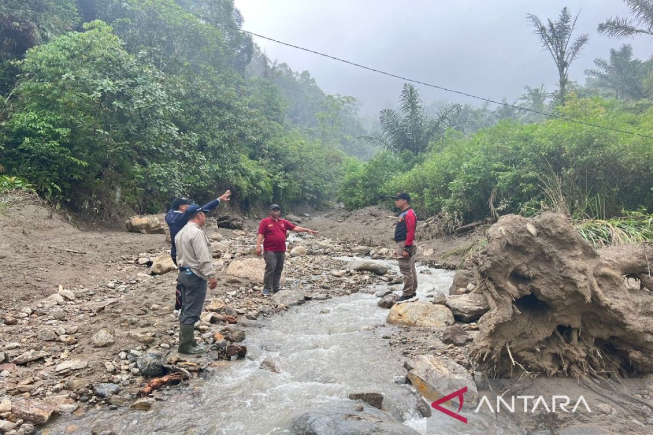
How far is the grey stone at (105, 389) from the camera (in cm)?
404.3
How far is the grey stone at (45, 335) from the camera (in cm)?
501.2
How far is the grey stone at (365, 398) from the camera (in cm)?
386.7
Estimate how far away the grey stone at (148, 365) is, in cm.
446.1
